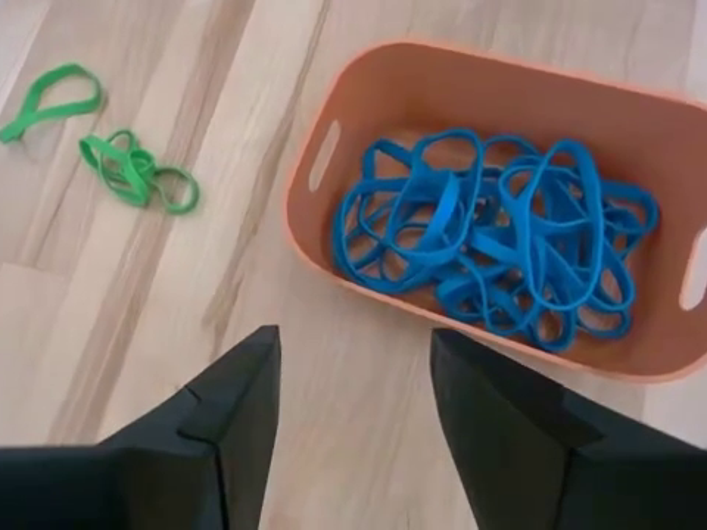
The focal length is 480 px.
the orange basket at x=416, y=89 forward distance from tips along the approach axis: 5.1in
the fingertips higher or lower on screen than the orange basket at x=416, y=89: Lower
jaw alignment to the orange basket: Right: 1.4in, up: 2.2in
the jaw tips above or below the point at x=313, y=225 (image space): Below
